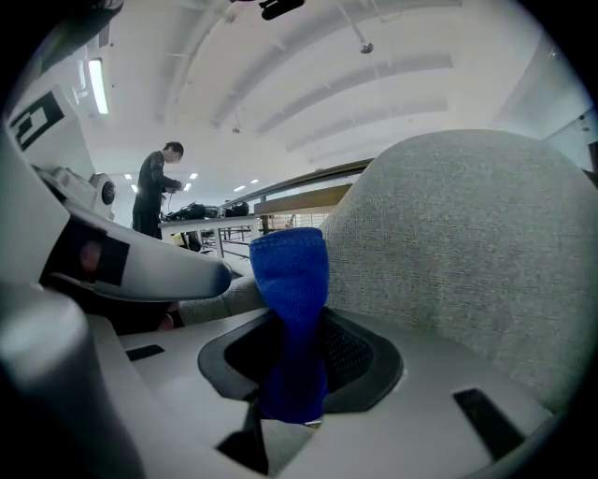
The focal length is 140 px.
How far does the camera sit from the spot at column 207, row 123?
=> About 2.81 metres.
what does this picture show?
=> a fisheye view from a gripper with a blue fabric item between its dark fingertips, next to a big grey textured surface, while a person in dark clothes stands by a table in a bright white room.
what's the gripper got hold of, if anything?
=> looks like a blue fabric item
